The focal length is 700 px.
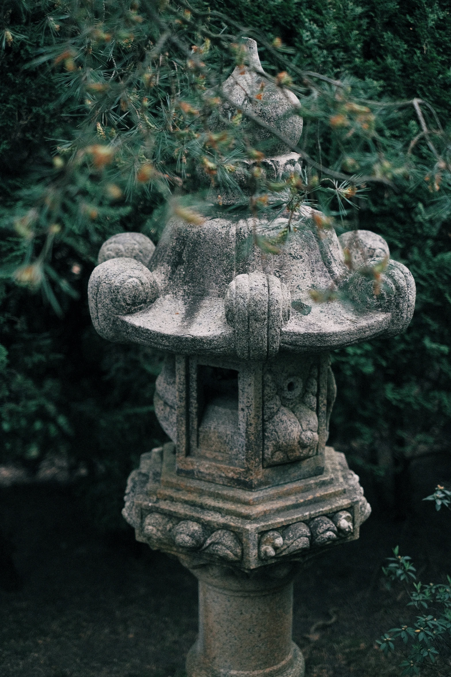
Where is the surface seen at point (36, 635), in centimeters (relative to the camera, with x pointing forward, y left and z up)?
(437, 118, -185)

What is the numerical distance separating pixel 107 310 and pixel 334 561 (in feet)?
10.2

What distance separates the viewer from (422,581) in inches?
185

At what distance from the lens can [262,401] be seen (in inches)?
114

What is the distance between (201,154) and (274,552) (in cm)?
162

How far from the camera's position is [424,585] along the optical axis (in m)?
3.29

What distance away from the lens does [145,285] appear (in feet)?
9.21

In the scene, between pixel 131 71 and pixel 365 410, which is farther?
pixel 365 410

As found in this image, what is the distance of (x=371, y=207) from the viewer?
167 inches

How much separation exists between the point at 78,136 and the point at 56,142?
1653 mm

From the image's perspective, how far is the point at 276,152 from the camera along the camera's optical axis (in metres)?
2.84

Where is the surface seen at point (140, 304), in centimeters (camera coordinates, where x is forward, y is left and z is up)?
(282, 34, 14)

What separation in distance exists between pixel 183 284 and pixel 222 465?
80 cm

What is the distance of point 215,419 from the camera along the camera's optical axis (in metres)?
3.06

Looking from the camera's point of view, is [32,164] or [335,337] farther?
[32,164]

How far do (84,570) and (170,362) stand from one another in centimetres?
245

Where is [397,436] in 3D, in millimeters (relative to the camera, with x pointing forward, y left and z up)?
(4805, -1179, -672)

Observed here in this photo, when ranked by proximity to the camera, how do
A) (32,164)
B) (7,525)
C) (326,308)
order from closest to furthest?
1. (326,308)
2. (32,164)
3. (7,525)

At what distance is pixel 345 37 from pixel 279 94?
5.31ft

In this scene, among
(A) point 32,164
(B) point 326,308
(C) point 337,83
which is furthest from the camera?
(A) point 32,164

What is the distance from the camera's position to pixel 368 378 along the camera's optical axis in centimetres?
468

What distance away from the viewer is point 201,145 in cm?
258

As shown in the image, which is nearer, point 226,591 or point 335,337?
point 335,337
